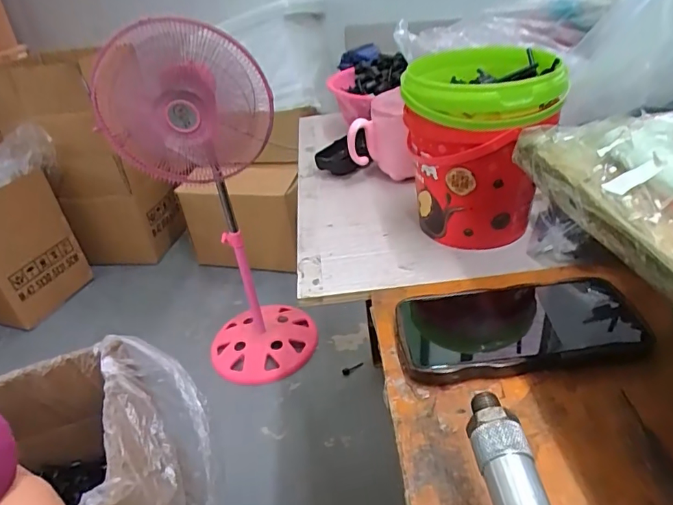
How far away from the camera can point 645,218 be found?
0.716 ft

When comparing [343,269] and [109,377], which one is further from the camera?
[109,377]

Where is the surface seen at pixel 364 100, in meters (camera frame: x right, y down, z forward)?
(0.037, -0.203, 0.643)

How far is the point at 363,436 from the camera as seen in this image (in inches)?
42.80

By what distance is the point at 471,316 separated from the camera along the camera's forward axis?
512mm

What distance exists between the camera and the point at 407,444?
0.291 metres

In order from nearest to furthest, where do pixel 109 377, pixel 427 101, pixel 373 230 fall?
pixel 427 101, pixel 373 230, pixel 109 377

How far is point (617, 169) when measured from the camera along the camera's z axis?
244 mm

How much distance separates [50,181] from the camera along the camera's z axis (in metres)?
1.726

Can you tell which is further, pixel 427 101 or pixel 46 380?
pixel 46 380

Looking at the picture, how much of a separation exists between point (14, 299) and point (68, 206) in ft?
1.245

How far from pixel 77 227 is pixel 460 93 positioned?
5.982 feet

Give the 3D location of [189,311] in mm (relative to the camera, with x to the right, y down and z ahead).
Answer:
(-503, 202, 1651)

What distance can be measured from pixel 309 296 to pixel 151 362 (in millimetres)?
519

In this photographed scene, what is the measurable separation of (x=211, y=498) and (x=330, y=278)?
0.555 metres

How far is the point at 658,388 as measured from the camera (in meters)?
0.297

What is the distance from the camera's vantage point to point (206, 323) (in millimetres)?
1572

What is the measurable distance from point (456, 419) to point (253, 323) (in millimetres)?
1174

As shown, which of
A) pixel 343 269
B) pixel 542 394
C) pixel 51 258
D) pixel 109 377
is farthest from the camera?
pixel 51 258

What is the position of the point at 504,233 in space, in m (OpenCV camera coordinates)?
(0.153, -0.017, 0.440)

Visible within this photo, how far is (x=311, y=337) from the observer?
137.1 centimetres

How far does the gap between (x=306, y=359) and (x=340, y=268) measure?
92.5 centimetres
